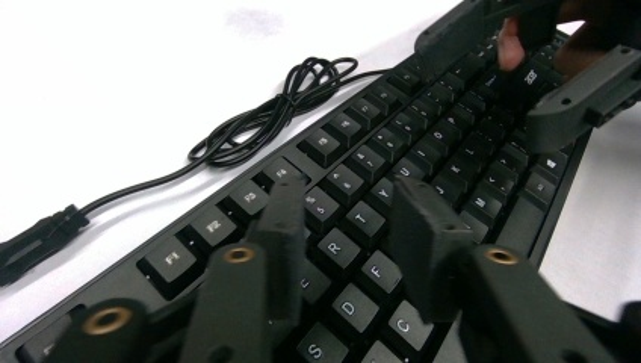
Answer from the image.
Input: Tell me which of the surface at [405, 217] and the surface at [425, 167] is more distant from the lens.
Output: surface at [425, 167]
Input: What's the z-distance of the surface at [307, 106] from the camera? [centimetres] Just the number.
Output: 20.4
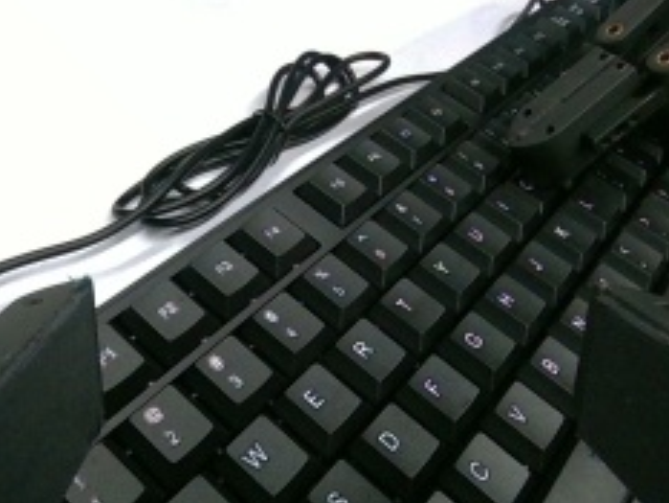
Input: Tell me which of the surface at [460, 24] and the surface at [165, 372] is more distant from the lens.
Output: surface at [460, 24]
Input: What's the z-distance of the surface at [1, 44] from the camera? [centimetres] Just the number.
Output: 23.6
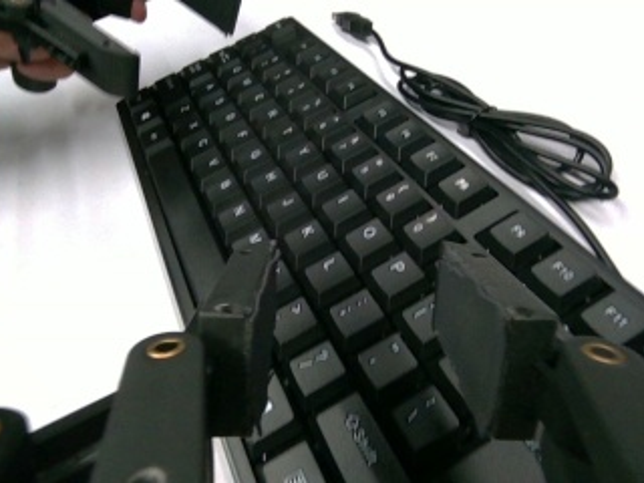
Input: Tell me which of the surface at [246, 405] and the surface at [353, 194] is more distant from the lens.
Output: surface at [353, 194]
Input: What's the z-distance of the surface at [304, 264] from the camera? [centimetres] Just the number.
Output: 16.1
